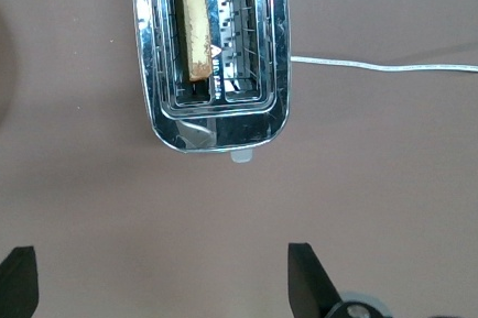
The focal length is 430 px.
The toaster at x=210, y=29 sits 30 cm from the gripper's fingertips.
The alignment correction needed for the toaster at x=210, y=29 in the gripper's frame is 3 cm right and 10 cm up.
